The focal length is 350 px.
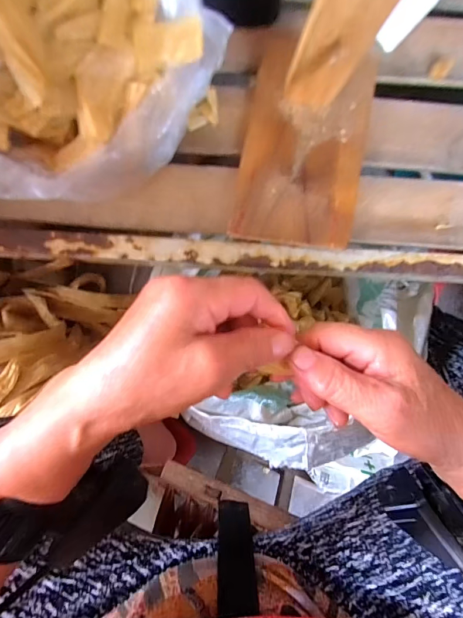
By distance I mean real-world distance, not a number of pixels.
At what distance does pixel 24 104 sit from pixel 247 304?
22.8cm

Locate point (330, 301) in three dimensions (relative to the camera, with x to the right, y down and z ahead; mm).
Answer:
(161, -13, 575)

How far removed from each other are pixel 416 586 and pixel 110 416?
0.300m

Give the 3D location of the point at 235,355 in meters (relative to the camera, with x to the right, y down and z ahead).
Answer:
(0.002, 0.024, 0.179)

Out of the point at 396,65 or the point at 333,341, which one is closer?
the point at 333,341

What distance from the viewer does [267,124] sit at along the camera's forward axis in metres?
0.301

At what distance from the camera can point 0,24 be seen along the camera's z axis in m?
0.222

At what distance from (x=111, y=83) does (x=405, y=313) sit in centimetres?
38.1

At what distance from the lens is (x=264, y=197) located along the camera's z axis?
0.979ft

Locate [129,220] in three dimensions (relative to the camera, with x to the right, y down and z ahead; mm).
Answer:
(-89, -78, 310)

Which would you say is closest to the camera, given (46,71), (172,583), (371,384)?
(371,384)

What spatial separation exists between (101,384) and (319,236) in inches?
8.45

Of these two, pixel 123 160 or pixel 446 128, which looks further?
pixel 446 128

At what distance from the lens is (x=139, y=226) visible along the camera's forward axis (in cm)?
31.0

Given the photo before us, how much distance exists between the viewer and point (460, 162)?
0.316 meters

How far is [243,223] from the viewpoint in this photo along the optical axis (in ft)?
0.975

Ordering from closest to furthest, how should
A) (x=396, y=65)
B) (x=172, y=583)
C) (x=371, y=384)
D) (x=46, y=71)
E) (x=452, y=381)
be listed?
(x=371, y=384)
(x=46, y=71)
(x=172, y=583)
(x=396, y=65)
(x=452, y=381)

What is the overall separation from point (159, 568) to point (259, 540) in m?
0.100

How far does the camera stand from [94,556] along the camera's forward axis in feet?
1.041

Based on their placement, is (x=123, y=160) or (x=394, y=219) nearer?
(x=123, y=160)

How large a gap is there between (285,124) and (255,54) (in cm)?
7.2

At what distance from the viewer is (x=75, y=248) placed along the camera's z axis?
1.001 ft

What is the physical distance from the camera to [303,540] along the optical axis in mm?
343
